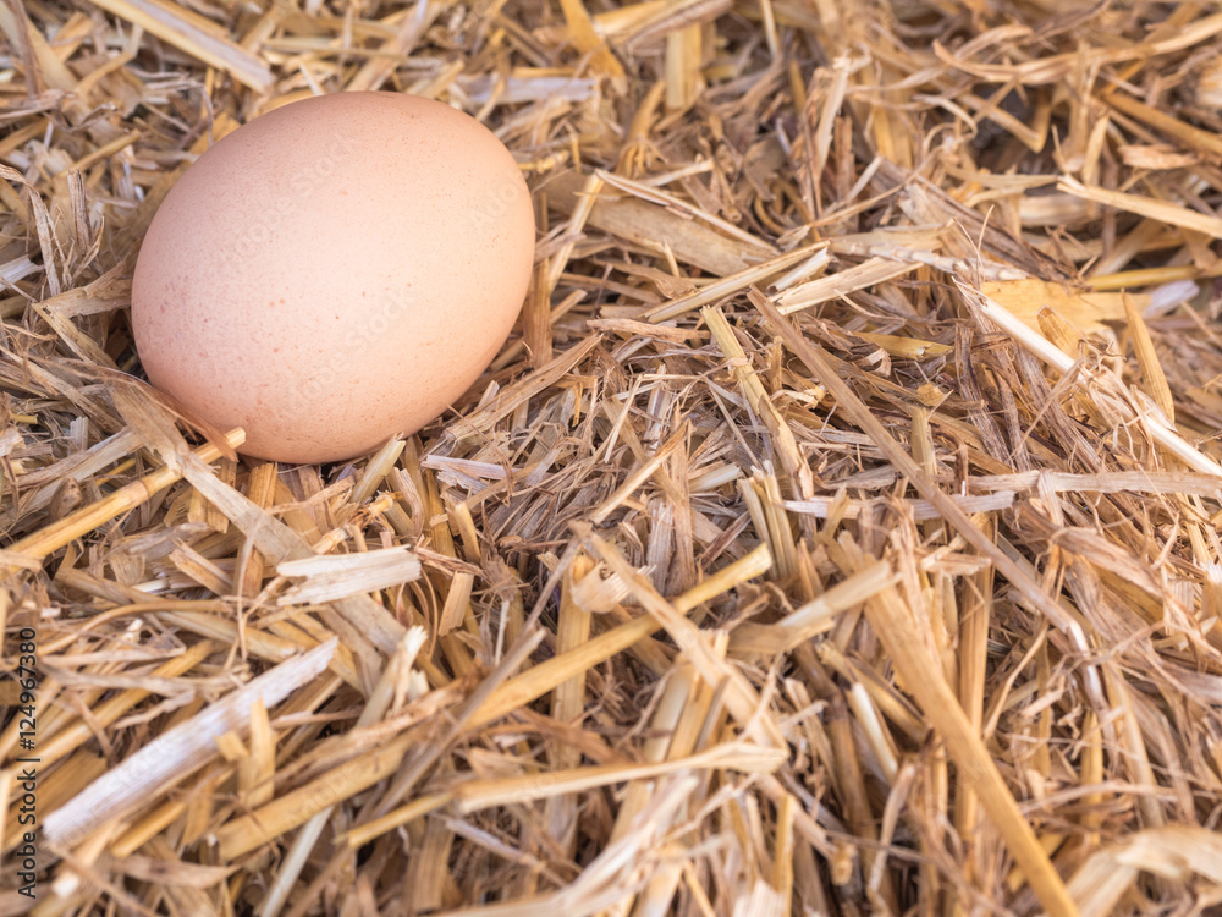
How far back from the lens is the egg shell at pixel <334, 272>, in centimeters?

15.1 centimeters from the camera.

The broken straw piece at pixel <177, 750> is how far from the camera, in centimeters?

13.2 centimeters, roughly.

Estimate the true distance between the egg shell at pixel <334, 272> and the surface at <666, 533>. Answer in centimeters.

Best guess: 5.8 centimeters.

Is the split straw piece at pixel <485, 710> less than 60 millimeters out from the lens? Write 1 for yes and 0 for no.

0

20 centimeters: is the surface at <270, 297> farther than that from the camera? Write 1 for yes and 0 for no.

0

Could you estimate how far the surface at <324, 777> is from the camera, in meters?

0.132 meters, roughly.

